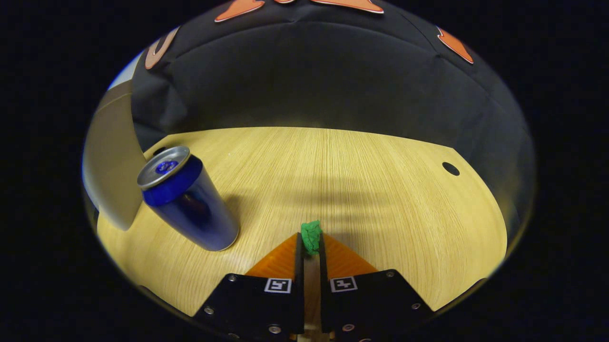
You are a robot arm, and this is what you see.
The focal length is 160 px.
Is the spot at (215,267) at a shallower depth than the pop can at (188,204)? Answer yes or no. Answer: no
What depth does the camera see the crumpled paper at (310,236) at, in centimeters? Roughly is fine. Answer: Somewhere near 14cm.
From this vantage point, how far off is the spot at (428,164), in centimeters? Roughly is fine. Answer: Estimated at 27cm.
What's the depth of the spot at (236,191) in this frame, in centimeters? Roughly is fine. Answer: Approximately 23cm.
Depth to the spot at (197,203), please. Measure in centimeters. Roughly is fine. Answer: The depth is 10cm.
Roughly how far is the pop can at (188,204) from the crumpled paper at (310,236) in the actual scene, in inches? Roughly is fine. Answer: approx 5in
